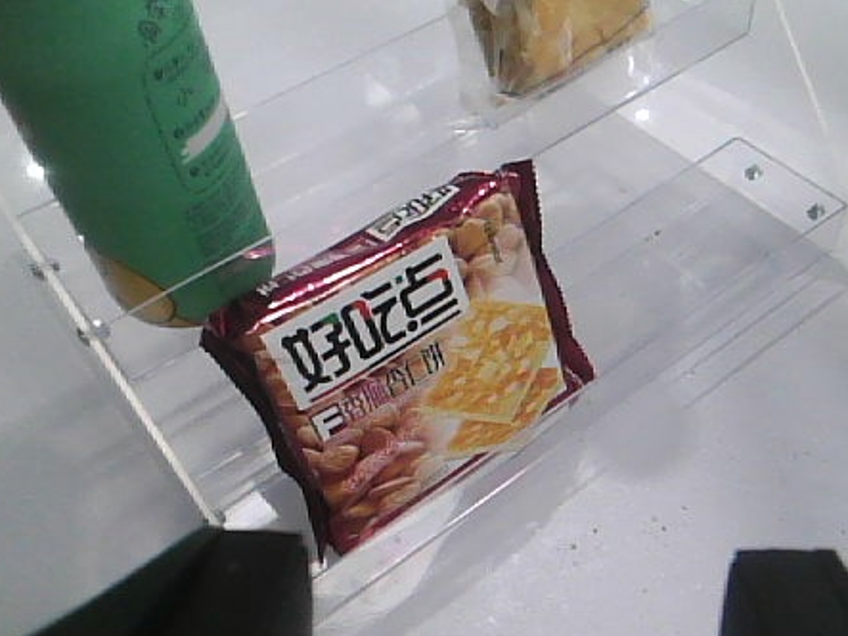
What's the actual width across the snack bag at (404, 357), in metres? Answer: Approx. 0.13m.
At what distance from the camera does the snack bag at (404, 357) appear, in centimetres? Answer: Approx. 36cm.
